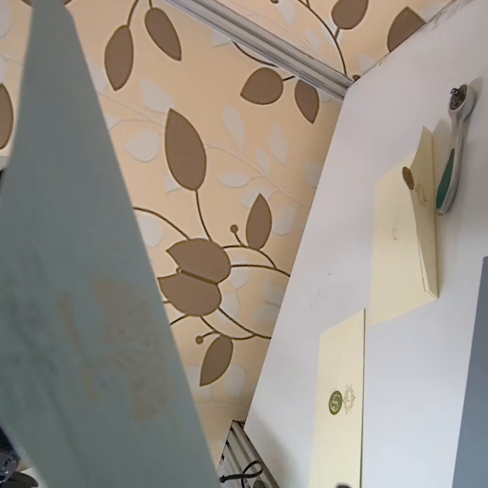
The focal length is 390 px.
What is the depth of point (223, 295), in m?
0.843
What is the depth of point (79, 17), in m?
0.716
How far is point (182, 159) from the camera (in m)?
0.795
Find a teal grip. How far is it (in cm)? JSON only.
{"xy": [446, 178], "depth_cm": 43.3}
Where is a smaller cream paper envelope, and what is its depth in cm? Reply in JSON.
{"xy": [338, 431], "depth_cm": 49.7}
